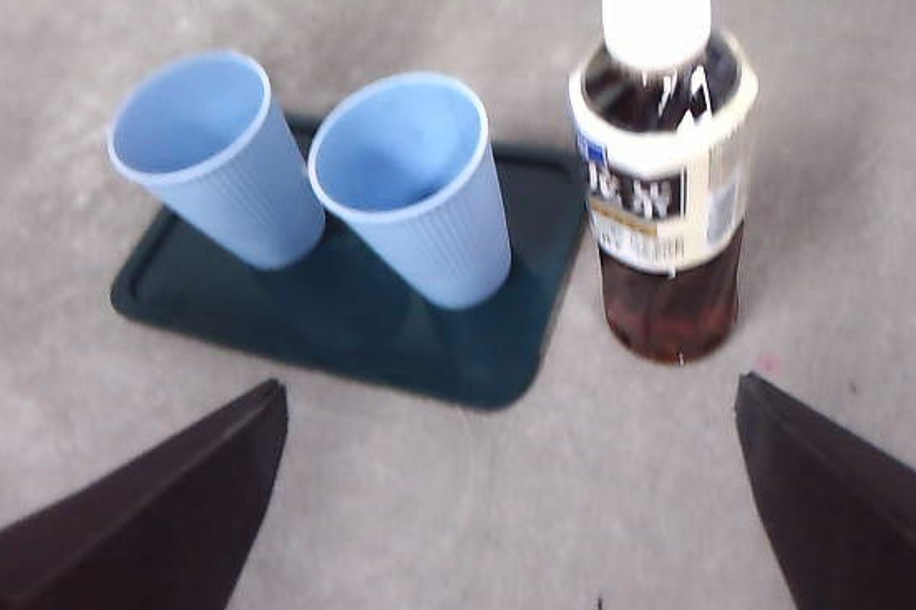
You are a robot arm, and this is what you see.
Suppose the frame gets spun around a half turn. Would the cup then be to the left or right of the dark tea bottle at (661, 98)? right
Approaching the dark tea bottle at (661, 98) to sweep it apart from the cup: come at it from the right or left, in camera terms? left
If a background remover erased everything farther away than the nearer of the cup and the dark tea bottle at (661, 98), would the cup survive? no
